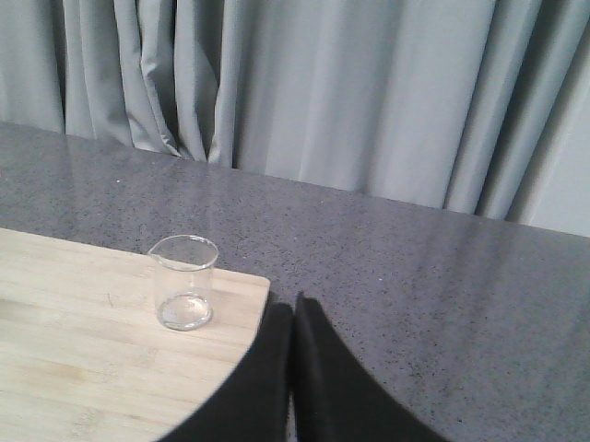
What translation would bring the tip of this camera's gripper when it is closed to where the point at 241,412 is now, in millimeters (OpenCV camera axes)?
(-9, -2, -50)

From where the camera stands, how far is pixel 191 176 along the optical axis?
678mm

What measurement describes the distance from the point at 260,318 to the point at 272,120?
0.417 metres

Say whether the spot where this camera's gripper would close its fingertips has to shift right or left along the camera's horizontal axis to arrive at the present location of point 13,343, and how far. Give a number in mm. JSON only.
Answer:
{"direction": "left", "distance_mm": 201}

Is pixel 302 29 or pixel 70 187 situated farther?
pixel 302 29

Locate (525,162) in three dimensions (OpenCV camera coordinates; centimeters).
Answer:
(33.9, -7.3, 68.1)

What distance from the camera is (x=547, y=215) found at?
696mm

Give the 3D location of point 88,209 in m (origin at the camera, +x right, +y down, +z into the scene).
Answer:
(-0.250, -0.002, 0.544)

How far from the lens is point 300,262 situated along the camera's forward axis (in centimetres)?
50.6

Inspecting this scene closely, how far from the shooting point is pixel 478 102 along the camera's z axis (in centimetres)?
64.9

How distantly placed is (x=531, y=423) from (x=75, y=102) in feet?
2.437

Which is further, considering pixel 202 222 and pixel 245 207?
pixel 245 207

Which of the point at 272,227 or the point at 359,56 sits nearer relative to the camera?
the point at 272,227

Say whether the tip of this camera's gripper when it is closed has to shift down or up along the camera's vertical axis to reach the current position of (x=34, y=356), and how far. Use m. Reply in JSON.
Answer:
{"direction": "down", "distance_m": 0.068}

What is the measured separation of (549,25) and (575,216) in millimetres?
282

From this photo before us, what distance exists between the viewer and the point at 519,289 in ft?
1.733

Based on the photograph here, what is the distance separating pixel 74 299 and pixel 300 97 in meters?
0.450

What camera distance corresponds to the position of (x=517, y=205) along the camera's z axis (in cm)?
72.0

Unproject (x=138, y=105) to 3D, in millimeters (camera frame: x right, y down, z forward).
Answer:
(-251, -167, 716)

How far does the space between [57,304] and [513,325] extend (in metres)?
0.424

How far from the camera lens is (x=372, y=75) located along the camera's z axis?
65.5 cm

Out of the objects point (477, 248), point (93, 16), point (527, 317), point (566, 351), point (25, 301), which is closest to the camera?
point (25, 301)

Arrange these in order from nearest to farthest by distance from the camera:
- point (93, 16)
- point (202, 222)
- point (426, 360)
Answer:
point (426, 360), point (202, 222), point (93, 16)

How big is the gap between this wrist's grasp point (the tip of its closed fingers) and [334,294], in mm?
352

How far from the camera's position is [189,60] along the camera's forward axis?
2.156ft

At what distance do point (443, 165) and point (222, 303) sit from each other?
0.436 m

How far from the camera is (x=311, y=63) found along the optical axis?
66.9 cm
